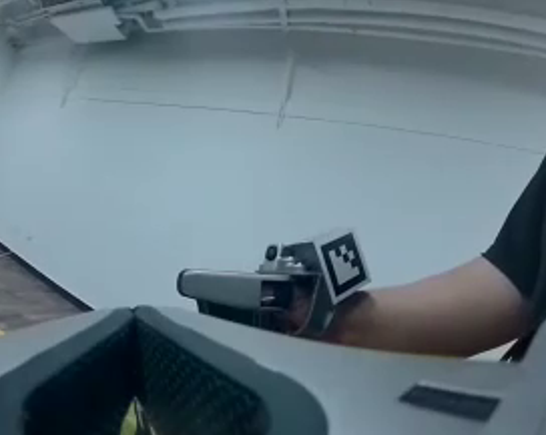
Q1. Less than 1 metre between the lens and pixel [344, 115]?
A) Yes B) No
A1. B)

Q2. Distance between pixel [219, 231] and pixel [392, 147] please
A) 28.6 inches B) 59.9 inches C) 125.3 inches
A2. B)

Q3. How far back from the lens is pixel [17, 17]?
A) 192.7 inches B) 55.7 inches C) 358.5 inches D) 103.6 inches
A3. D)

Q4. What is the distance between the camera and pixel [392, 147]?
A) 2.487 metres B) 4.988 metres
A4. A)

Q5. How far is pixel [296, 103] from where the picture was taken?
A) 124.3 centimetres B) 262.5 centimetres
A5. B)

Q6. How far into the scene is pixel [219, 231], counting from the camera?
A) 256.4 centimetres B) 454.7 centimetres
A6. A)

